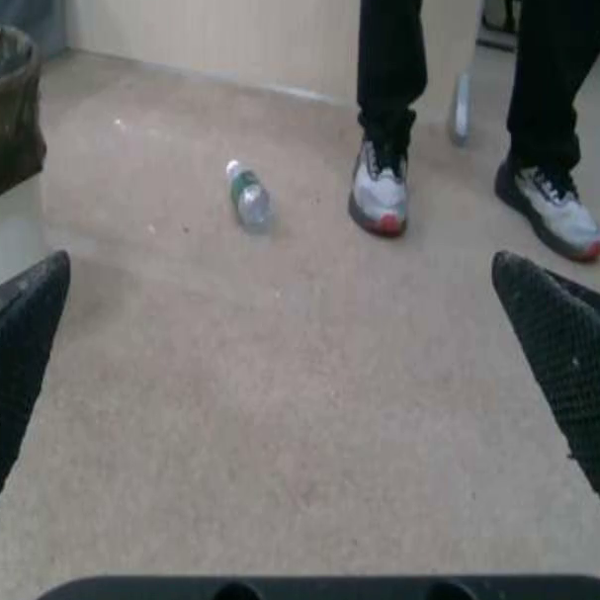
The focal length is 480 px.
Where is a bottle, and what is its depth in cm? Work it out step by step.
Pixel: (249, 197)
Edges: (234, 160), (264, 230)
Size in pixels = sqrt((264 - 234)^2 + (230 - 160)^2) = 76 px
Physical size: about 14.5 cm
Depth = focal length * physical size / size in pixels = 480 * 14.5 / 76 = 91.6 cm
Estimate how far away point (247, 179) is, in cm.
89.0
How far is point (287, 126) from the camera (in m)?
1.278
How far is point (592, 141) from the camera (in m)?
1.377
